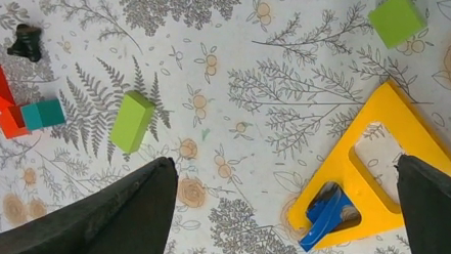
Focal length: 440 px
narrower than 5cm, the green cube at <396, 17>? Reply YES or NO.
YES
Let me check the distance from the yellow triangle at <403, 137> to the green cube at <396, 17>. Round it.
8cm
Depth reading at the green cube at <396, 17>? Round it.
27cm
